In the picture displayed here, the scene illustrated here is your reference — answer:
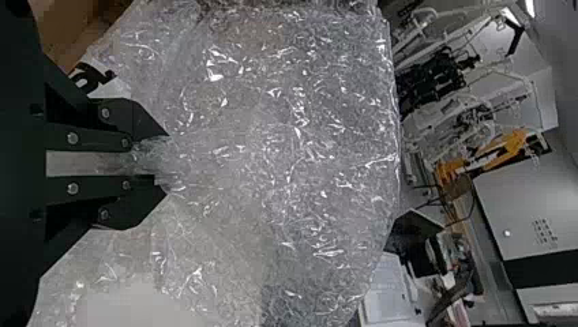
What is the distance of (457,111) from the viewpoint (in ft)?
14.451

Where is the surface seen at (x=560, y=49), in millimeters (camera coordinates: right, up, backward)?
(4433, 1867, -4872)

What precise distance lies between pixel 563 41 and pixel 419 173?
123.68 inches

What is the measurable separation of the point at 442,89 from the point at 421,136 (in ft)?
6.077

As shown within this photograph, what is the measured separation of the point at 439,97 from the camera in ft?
10.171

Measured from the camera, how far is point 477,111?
12.034 feet

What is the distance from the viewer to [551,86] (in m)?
5.528

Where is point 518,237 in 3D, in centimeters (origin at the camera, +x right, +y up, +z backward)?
(474.5, -159.1, -616.8)

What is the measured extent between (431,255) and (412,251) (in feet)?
0.268

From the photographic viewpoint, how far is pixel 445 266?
1304 millimetres

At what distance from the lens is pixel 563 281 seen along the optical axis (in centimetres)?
568.2

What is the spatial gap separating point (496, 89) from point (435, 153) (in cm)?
165.6

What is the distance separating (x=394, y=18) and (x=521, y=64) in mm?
2961

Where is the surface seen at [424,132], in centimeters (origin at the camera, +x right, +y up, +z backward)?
(211.4, 47.4, -474.4)

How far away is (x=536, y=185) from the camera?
20.212 ft

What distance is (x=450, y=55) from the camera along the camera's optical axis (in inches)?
103.58

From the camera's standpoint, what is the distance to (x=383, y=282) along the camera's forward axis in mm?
1053

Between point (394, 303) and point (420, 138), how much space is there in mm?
4170
